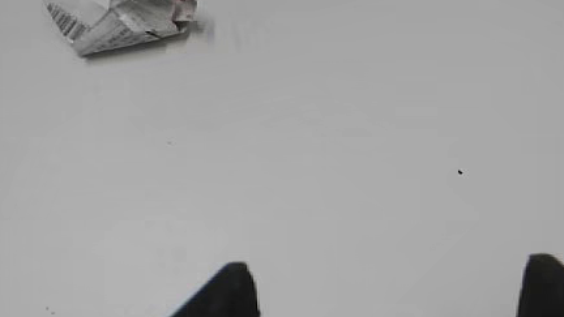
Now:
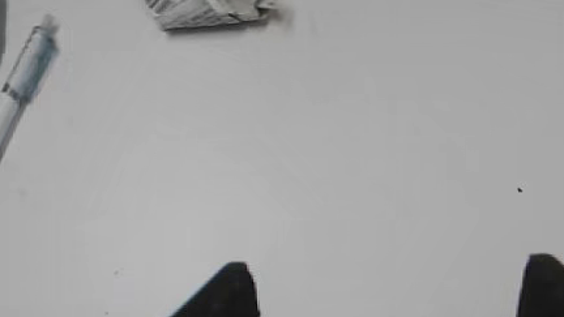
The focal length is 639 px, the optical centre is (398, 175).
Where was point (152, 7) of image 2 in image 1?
[66, 34]
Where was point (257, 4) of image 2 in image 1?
[175, 18]
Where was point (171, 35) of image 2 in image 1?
[90, 61]
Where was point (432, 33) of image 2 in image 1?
[360, 23]
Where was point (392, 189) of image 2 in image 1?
[342, 185]
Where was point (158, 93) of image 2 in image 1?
[84, 122]
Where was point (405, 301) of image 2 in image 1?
[372, 295]
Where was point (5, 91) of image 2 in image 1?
out of view
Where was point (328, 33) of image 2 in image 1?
[254, 37]
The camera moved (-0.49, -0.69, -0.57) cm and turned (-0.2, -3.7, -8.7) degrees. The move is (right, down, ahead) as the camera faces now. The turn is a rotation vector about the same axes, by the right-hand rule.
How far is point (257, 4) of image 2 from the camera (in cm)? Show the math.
Match in image 1: (175, 18)
Lens distortion: small
Without the rotation = (175, 18) rotated by (0.2, 3.7, 8.7) degrees = (246, -10)
Disparity in y = -10 − 4 = -14 px
Pixels from centre = -10 − 175 = -185 px
Depth = (focal length × move down − pixels from centre × move ahead) / disparity = (639 × (-0.69) − (-185) × (-0.57)) / (-14) = (-440.91 − 105.45) / (-14) = -546.36 / (-14) = 39.0 cm
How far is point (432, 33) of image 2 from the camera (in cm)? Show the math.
Match in image 1: (360, 23)
Lens distortion: small
Without the rotation = (360, 23) rotated by (0.2, 3.7, 8.7) degrees = (425, 20)
Disparity in y = 20 − 33 = -13 px
Pixels from centre = 20 − 175 = -155 px
Depth = (focal length × move down − pixels from centre × move ahead) / disparity = (639 × (-0.69) − (-155) × (-0.57)) / (-13) = (-440.91 − 88.35) / (-13) = -529.26 / (-13) = 40.7 cm
